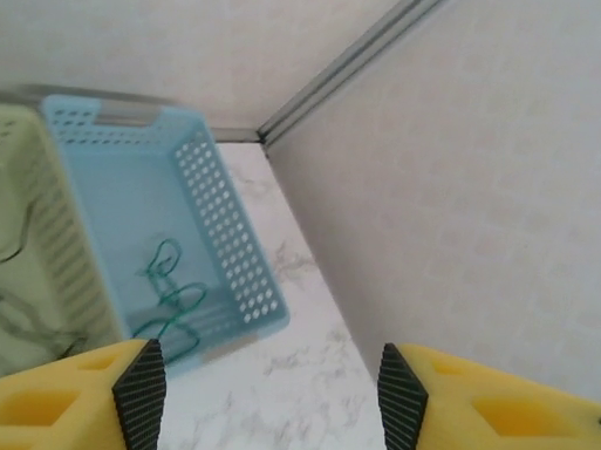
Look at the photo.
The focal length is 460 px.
Comparing the spot at [101, 236] and the spot at [322, 29], the smaller distance from the camera belongs to the spot at [101, 236].
From the viewpoint of this photo, the spot at [370, 114] is 744 mm away.
Between the spot at [458, 404] and the spot at [528, 341], the one more in the foreground is the spot at [458, 404].
From the viewpoint of this photo, the spot at [462, 319] is 701 mm away.
Measured in 3D, the distance from the spot at [295, 236] to the spot at [458, 404] is 679 mm.
From the lens, the spot at [295, 236] is about 748 mm away.
